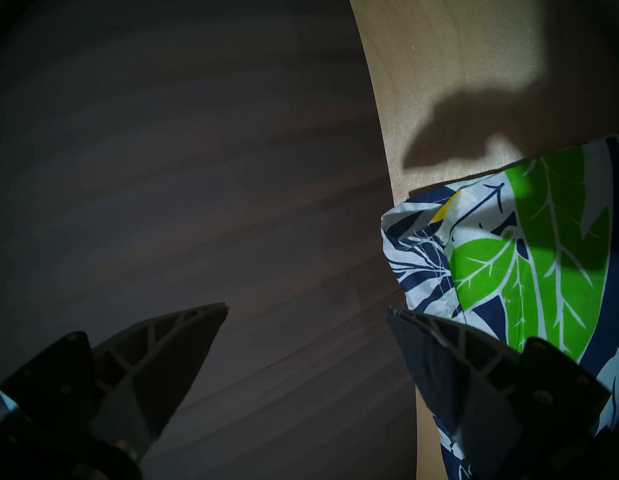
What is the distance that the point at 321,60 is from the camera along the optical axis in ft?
2.308

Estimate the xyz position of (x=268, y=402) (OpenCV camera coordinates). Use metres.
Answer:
(-0.140, 0.566, 0.805)

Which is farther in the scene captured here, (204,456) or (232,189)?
(204,456)

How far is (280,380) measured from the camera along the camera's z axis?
812 millimetres

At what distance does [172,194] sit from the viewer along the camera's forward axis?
58.1cm

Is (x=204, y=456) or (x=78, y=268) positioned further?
(x=204, y=456)

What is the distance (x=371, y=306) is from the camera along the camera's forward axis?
3.151ft

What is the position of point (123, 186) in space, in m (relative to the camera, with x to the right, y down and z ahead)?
(-0.438, -0.127, 0.525)

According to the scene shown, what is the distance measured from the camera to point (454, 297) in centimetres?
17.5

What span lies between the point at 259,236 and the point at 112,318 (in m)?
0.445

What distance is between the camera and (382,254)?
0.953 metres

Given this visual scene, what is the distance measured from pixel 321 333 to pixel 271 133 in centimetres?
67.6

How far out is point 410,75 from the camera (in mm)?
161

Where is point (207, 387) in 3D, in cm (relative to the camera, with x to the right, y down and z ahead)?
(-31.3, 45.6, 70.4)

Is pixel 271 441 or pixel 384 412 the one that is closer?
pixel 271 441

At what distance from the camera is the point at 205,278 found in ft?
2.147

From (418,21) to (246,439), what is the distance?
44.04 inches

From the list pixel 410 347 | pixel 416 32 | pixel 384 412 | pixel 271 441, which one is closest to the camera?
pixel 410 347

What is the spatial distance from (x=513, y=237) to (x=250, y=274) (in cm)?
65.8

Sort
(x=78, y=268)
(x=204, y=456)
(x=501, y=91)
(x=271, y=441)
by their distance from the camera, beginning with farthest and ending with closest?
(x=271, y=441)
(x=204, y=456)
(x=78, y=268)
(x=501, y=91)

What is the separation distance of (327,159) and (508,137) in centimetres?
68.2

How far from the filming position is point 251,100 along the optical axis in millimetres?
629

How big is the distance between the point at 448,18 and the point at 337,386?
3.549ft
